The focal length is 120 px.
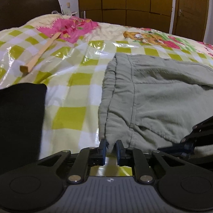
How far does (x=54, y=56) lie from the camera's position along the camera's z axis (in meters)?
0.311

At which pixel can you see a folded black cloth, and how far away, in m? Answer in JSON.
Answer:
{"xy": [9, 118], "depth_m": 0.166}

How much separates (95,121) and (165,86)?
0.169 m

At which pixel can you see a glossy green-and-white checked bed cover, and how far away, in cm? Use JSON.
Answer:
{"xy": [76, 78], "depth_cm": 28.3}

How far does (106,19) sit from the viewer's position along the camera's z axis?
5.964ft

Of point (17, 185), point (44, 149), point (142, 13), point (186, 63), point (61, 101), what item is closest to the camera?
point (17, 185)

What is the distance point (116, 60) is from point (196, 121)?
0.261 m

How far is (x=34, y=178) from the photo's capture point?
50mm

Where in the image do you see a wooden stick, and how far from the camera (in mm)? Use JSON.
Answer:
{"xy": [40, 52], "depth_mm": 394}

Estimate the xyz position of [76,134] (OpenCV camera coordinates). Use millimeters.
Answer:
(-48, 43, 186)

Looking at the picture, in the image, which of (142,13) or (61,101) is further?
(142,13)

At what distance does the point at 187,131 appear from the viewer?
170 millimetres

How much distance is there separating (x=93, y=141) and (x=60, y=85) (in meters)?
0.158

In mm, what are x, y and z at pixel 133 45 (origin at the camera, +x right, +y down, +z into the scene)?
(114, -268, 478)

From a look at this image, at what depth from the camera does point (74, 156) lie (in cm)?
9.3

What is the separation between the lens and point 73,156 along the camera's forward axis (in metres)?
0.092

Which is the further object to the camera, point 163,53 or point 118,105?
point 163,53

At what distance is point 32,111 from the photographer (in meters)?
0.195

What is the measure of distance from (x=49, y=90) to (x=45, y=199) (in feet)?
0.838

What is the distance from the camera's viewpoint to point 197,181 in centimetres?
4.3
